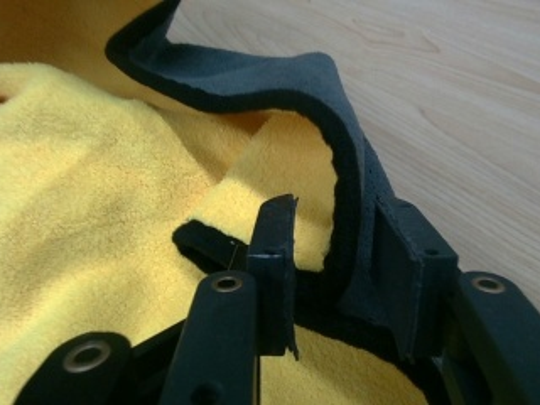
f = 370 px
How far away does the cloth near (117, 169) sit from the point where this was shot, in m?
about 0.144m

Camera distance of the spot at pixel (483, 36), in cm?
about 20.9cm

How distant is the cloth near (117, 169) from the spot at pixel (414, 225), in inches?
about 4.4in

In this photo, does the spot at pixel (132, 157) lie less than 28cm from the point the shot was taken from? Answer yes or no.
yes

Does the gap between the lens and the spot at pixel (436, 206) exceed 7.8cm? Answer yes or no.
yes

